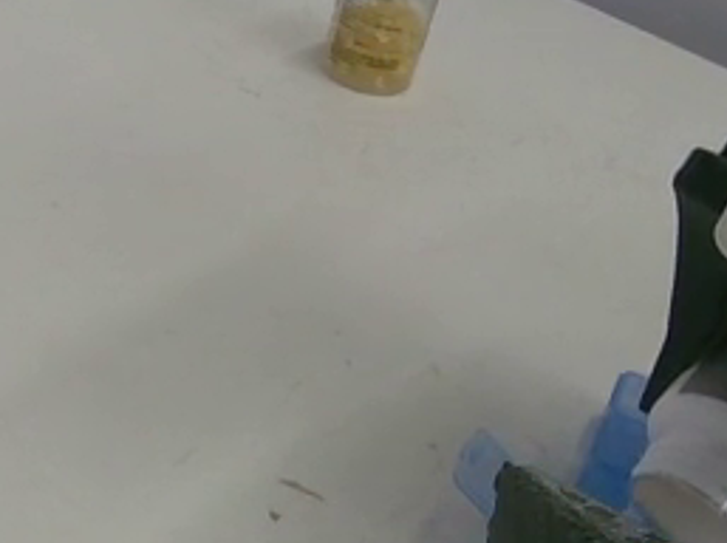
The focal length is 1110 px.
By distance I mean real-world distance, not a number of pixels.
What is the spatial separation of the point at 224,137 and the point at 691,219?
28.2 centimetres

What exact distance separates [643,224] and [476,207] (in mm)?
85

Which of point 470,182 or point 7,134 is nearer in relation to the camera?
point 7,134

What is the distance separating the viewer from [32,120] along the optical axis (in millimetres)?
506

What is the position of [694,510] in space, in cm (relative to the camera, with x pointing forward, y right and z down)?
(32.9, 9.2, 6.8)

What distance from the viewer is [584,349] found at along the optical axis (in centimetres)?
47.4

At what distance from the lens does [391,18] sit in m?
0.58

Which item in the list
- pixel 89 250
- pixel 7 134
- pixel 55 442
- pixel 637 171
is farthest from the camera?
pixel 637 171

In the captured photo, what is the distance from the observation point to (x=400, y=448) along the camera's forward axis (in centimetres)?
39.9

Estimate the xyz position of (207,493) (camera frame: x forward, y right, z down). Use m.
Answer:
(0.358, -0.051, 0.073)

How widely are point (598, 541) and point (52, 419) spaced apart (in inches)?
11.03

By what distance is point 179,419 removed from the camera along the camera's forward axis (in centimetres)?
38.1

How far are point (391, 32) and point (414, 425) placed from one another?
0.25 m

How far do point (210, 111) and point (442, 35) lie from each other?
0.19m

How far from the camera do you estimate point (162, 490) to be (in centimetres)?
35.4

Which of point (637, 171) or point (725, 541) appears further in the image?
point (637, 171)

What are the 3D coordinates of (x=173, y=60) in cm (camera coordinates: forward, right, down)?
(58.4, -10.0, -11.0)

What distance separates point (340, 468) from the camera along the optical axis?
1.259 feet

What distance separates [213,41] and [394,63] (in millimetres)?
99

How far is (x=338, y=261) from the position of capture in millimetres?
479

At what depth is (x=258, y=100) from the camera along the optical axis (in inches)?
22.45

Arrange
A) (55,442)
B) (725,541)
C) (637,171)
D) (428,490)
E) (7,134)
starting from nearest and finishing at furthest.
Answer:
(725,541)
(55,442)
(428,490)
(7,134)
(637,171)

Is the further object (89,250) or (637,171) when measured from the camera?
(637,171)
